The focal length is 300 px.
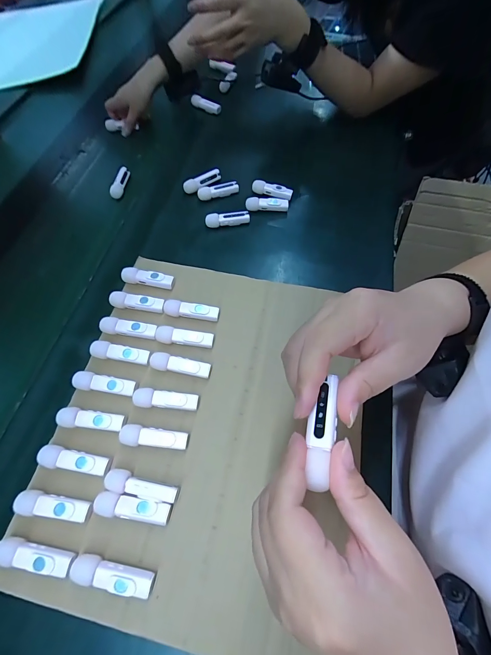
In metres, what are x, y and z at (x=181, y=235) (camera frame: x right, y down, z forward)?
(-0.097, -0.141, 0.465)

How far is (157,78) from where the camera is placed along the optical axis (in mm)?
515

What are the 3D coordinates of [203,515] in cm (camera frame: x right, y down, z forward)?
(-3.7, 16.8, 27.3)

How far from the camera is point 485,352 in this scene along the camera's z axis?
22.6 cm

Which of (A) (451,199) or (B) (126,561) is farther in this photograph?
(A) (451,199)

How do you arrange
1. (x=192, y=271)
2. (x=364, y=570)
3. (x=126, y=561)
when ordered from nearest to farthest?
(x=364, y=570), (x=126, y=561), (x=192, y=271)

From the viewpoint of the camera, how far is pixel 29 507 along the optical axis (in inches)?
10.32

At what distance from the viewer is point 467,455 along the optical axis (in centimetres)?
21.9

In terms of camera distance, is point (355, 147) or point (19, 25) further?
point (19, 25)

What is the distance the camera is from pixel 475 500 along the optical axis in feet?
0.669

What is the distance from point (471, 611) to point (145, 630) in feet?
0.748

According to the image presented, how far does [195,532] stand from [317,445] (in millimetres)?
172

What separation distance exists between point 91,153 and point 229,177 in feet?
0.967

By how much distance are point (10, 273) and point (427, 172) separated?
3.233ft

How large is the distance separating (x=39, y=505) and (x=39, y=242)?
645mm

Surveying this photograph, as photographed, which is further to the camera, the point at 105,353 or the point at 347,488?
the point at 105,353

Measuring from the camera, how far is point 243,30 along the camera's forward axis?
1.352ft

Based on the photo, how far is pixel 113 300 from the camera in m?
0.361

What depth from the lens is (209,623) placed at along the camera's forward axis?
0.779 feet

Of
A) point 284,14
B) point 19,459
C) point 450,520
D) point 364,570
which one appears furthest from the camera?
point 284,14

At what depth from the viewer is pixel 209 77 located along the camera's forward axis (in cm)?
62.3

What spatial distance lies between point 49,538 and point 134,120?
0.659 metres

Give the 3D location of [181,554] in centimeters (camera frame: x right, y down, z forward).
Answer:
(-5.5, 19.3, 25.9)
